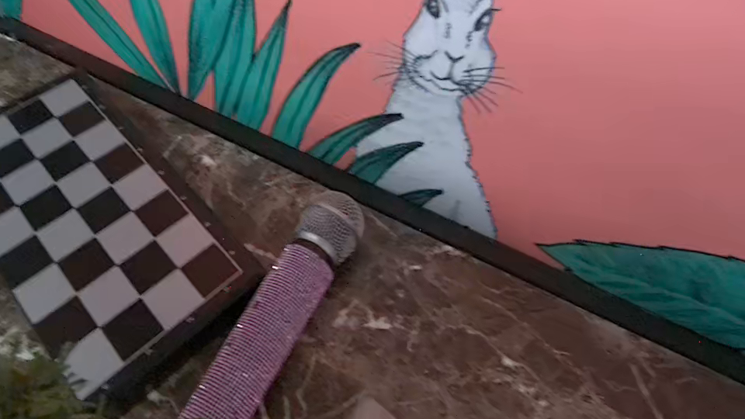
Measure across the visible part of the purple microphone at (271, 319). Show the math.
Physical size: about 3.9 cm
Opposite edges: (248, 305), (298, 336)
Size in the image = sqrt((298 - 248)^2 + (336 - 305)^2) = 59 px
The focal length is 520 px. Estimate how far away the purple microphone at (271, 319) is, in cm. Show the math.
Depth = focal length * physical size / size in the image = 520 * 3.9 / 59 = 34.4 cm
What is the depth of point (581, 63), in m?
0.327
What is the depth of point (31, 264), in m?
0.377
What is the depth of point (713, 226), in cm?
35.8
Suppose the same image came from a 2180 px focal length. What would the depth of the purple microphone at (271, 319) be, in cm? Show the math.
Depth = focal length * physical size / size in the image = 2180 * 3.9 / 59 = 144.1 cm
